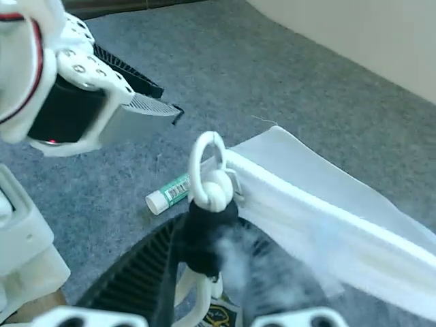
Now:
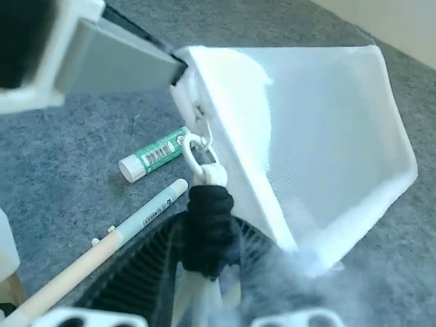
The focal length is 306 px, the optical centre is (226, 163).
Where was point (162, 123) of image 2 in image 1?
[181, 161]
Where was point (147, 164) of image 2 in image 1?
[170, 198]
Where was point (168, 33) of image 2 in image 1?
[185, 77]
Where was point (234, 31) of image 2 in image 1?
[243, 73]
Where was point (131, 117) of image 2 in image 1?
[154, 156]
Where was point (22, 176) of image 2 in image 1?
[65, 211]
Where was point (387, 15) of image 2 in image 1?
[383, 54]
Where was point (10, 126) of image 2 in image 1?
[52, 166]
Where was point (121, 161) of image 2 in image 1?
[148, 196]
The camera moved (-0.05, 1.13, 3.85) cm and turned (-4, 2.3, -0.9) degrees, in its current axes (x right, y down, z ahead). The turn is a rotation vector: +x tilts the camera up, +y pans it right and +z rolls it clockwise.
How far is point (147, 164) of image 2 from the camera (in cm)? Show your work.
Match in image 1: (170, 198)
Lens distortion: small
With the camera's turn undone = (170, 198) rotated by (4, -2.3, 0.9) degrees = (157, 176)
Shift in y = 176 - 164 = 12 px
Pixels from centre = 176 - 163 = 13 px
Depth = (focal length × move down - pixels from centre × move ahead) / shift = (306 × 1.13 - 13 × 3.85) / 12 = (345.78 - 50.05) / 12 = 295.73 / 12 = 24.6 cm
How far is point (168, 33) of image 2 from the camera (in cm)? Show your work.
Match in image 1: (185, 77)
Lens distortion: small
With the camera's turn undone = (185, 77) rotated by (4, -2.3, 0.9) degrees = (173, 52)
Shift in y = 52 - 33 = 19 px
Pixels from centre = 52 - 163 = -111 px
Depth = (focal length × move down - pixels from centre × move ahead) / shift = (306 × 1.13 - (-111) × 3.85) / 19 = (345.78 - (-427.35)) / 19 = 773.13 / 19 = 40.7 cm
